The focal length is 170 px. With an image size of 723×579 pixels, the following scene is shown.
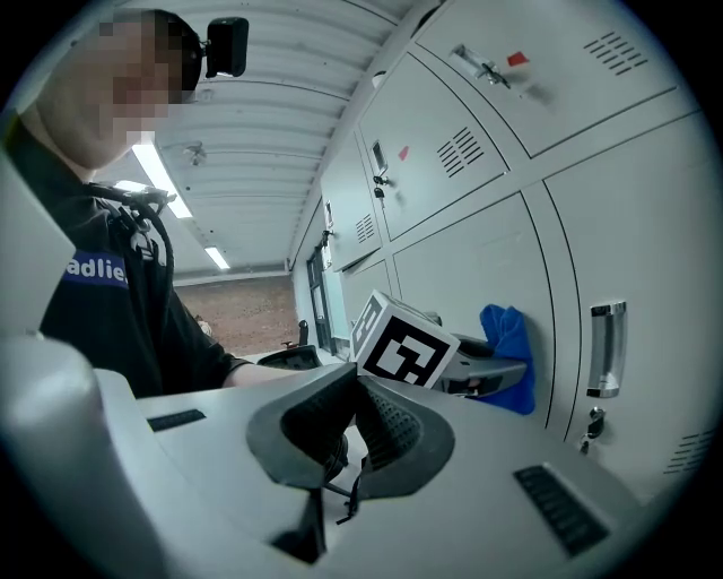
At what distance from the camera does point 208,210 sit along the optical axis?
187.7 centimetres

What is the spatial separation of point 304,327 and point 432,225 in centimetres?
391.2

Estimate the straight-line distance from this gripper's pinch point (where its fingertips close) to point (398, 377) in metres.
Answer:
0.05

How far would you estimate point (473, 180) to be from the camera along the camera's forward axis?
0.649 ft

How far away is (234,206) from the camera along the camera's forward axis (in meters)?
2.00

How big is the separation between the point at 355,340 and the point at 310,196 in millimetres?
2541

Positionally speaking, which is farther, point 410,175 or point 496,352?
point 410,175

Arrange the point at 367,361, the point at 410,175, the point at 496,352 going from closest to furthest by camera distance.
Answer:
the point at 367,361 → the point at 496,352 → the point at 410,175

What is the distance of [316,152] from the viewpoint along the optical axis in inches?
61.64

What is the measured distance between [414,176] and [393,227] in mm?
115

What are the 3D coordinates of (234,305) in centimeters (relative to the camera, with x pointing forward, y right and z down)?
(367.3, -313.7, 51.2)

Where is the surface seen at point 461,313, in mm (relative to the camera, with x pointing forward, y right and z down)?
(248, 161, 46)

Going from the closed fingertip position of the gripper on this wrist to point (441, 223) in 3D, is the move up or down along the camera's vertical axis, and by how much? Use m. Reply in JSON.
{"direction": "up", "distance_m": 0.157}

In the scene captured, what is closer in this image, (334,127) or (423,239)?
(423,239)

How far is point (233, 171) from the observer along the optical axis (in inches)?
56.84

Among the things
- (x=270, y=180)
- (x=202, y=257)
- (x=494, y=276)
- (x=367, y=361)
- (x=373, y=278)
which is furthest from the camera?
(x=202, y=257)

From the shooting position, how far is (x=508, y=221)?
169mm

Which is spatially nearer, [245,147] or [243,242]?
[245,147]

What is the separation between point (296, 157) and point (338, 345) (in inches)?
123.46

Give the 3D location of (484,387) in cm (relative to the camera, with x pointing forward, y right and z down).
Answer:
(12.8, 11.9, 9.8)

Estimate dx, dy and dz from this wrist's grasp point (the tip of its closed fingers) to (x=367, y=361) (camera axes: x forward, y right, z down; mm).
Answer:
(24, 13, 8)

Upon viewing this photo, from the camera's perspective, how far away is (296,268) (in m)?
4.20

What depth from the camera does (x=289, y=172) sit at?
1753mm

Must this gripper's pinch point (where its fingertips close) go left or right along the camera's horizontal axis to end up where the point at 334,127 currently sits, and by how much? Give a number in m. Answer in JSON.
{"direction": "left", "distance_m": 0.242}

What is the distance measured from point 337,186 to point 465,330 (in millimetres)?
586

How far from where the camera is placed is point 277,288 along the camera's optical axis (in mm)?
4362

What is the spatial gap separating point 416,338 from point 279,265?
4948 mm
